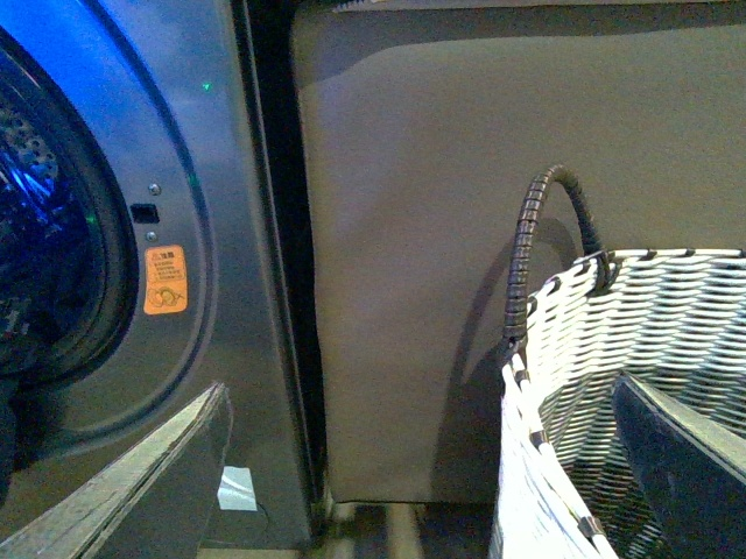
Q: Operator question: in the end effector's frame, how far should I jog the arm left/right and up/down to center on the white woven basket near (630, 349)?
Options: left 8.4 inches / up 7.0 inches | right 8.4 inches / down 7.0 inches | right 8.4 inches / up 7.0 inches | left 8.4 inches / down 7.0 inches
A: right 8.4 inches / down 7.0 inches
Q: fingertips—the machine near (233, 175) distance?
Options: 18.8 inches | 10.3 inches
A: 10.3 inches
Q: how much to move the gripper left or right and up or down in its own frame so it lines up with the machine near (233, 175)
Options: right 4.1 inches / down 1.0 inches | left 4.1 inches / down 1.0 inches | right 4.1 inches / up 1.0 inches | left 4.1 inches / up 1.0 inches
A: left 4.1 inches / down 1.0 inches
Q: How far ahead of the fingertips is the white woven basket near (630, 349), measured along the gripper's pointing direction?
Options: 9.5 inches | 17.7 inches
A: 9.5 inches
